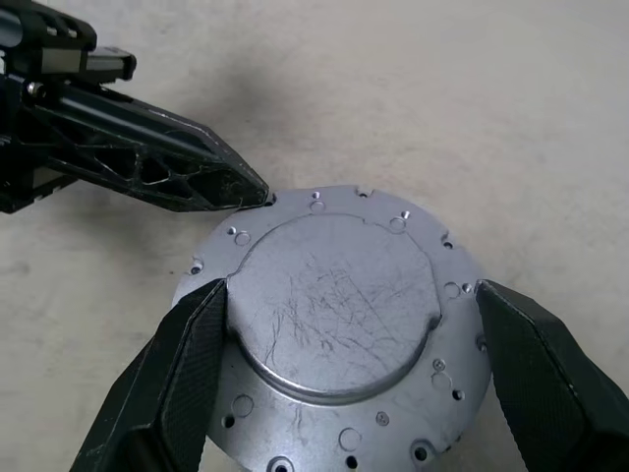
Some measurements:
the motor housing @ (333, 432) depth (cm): 8.0
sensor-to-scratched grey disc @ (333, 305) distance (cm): 9.5
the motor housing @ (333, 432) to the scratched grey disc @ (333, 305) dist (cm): 2.8
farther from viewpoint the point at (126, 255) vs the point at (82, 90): point at (126, 255)
